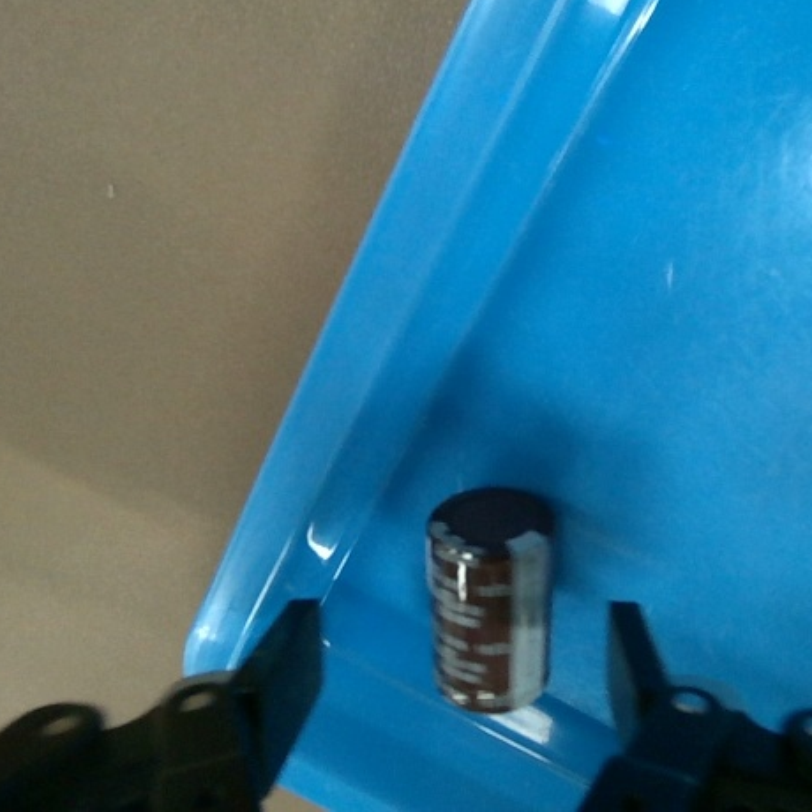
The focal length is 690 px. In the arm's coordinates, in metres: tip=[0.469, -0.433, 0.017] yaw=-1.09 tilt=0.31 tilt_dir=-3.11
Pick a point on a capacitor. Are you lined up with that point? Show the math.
Capacitor: pixel (489, 601)
Spot straight below the gripper: (462, 654)
Gap right in the image ≈ 0.010 m
Gap up in the image ≈ 0.025 m
Image right, in the arm's axes = (cos(yaw), sin(yaw)) = (cos(-1.09), sin(-1.09)) = (0.462, -0.887)
Image up, in the arm's axes = (-sin(yaw), cos(yaw)) = (0.887, 0.462)
Move = gap right * image right + gap up * image up = 0.010 * (0.462, -0.887) + 0.025 * (0.887, 0.462) = (0.027, 0.003) m
Goal = tip + move = (0.469, -0.433) + (0.027, 0.003) = (0.496, -0.430) m
Distance to move = sqrt(0.027^2 + 0.003^2) = 0.027 m
Lined up (within 0.02 m)? 0.027 >= 0.02, so no
